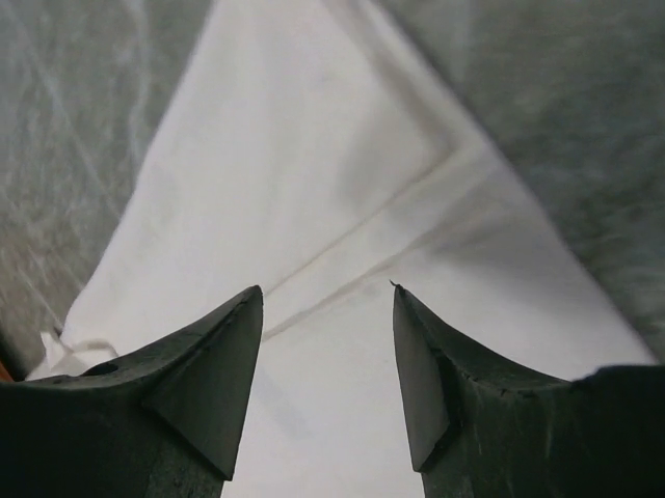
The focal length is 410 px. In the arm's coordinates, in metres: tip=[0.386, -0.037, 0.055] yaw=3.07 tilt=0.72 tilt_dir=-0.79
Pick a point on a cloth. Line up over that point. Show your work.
Cloth: at (317, 171)
Spot straight below the gripper: (380, 257)
Offset right in the picture ≈ -0.032 m
Offset up in the picture ≈ 0.034 m
Picture right, in the arm's axes = (cos(yaw), sin(yaw)) = (cos(3.07), sin(3.07)) = (-0.997, 0.072)
Picture up, in the arm's axes = (-sin(yaw), cos(yaw)) = (-0.072, -0.997)
Move = offset right × picture right + offset up × picture up = -0.032 × (-0.997, 0.072) + 0.034 × (-0.072, -0.997) = (0.029, -0.036) m
Target = tip + move = (0.386, -0.037) + (0.029, -0.036) = (0.415, -0.073) m
Distance to move = √(0.029² + (-0.036)²) = 0.046 m
Lined up before the move (within 0.02 m)? 0.046 ≥ 0.02, so no
